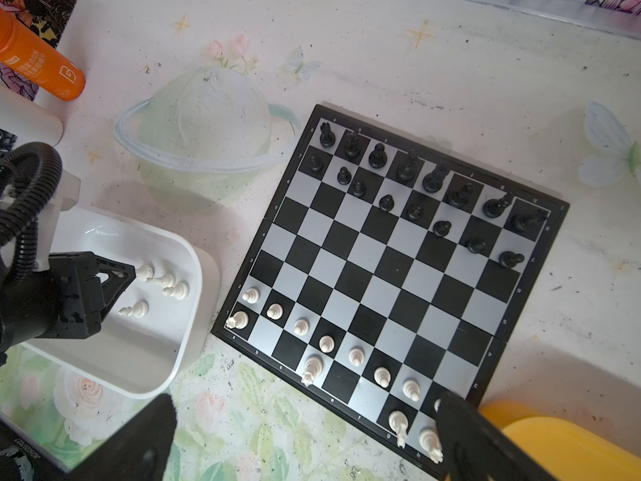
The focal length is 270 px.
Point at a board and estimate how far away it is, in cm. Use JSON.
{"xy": [390, 287], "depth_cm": 28.8}
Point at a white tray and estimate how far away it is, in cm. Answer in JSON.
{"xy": [138, 353], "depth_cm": 34.7}
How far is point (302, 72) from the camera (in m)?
0.349
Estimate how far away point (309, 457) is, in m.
0.304
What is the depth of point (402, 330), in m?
0.282
